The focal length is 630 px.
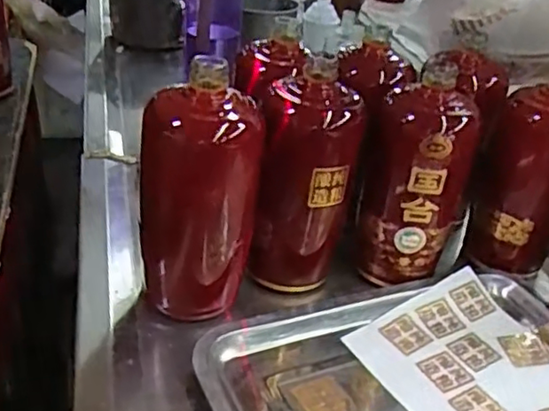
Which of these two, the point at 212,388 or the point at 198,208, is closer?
the point at 212,388

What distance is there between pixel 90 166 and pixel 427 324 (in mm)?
364

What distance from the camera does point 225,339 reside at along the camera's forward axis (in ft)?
1.466

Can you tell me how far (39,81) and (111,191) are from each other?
144.5cm

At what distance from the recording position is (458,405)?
44.1 cm

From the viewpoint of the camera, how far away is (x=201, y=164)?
42.7 centimetres

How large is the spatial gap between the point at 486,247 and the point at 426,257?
8.4cm

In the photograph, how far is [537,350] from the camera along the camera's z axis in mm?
495

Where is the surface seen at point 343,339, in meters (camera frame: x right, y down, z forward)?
(0.052, 0.102, 0.478)

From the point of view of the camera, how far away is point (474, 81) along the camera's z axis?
1.862 ft

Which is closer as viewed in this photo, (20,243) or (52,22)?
(20,243)

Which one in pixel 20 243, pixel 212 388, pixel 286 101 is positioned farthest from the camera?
pixel 20 243

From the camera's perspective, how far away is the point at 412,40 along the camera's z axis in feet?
2.144

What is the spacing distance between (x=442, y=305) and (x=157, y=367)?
23.5 cm

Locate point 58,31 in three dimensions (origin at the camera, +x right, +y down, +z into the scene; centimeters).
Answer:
(-59.4, -47.9, 176.5)

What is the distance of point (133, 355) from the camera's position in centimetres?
44.2

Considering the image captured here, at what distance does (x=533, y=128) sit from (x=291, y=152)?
0.213 m

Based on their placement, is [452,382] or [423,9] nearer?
[452,382]

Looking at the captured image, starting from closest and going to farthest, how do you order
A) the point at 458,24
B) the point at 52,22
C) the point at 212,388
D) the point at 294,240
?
the point at 212,388 → the point at 294,240 → the point at 458,24 → the point at 52,22

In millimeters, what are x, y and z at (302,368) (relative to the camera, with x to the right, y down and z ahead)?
(20, 116, 452)

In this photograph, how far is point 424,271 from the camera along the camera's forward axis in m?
0.533

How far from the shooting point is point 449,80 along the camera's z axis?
1.577 feet

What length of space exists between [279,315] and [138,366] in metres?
0.106
